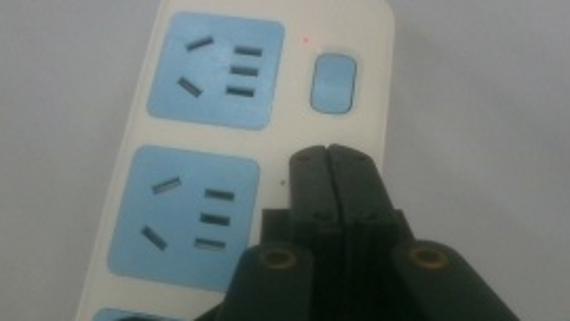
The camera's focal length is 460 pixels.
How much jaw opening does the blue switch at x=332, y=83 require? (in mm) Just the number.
12

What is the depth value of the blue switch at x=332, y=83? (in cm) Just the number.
12.8

